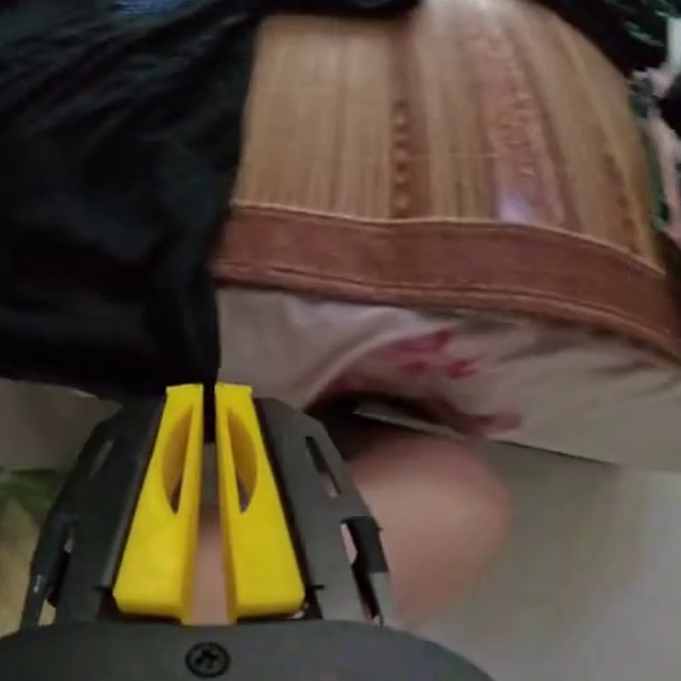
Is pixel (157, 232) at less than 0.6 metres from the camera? Yes
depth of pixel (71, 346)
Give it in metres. 0.283 metres
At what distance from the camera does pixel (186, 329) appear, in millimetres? 276 millimetres
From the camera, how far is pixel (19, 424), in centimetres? 74.9 centimetres
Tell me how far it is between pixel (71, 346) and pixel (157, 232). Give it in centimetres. 12.4 centimetres
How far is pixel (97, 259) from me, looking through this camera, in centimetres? 27.0 centimetres
